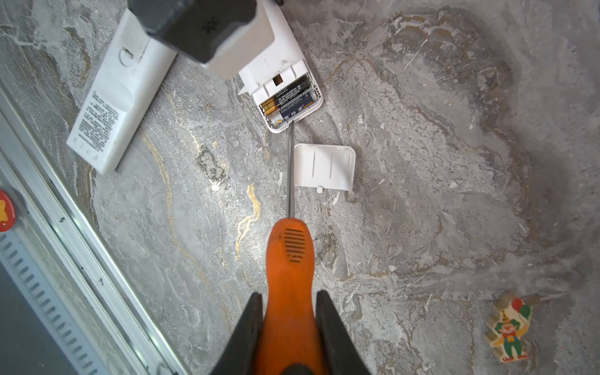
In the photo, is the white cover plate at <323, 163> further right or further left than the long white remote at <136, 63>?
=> right
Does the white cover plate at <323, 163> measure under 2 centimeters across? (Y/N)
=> N
